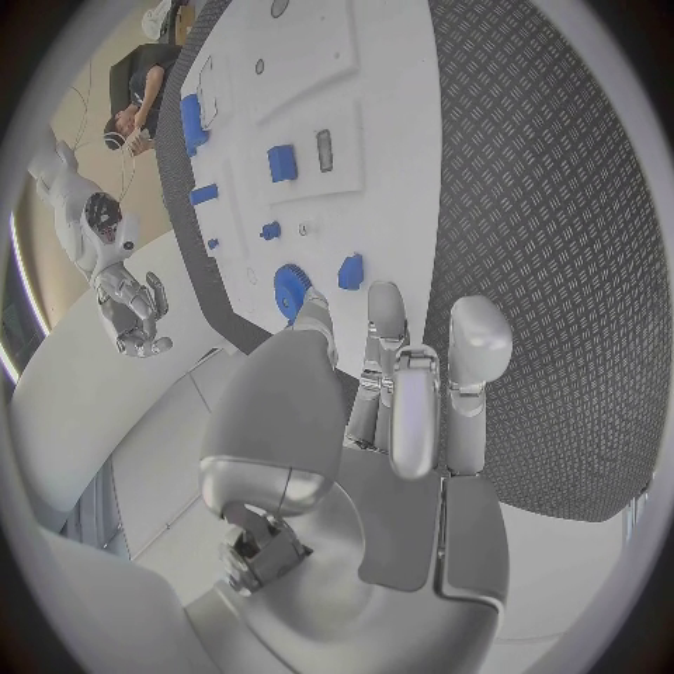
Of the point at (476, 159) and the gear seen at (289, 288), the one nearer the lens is the point at (476, 159).
